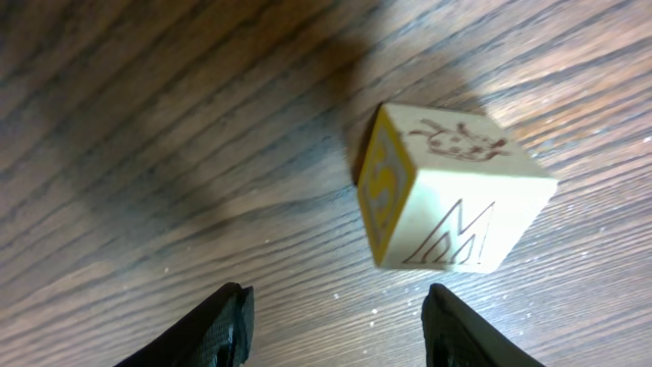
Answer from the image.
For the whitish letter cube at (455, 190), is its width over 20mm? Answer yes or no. yes
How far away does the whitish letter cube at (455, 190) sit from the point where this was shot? 6.4cm
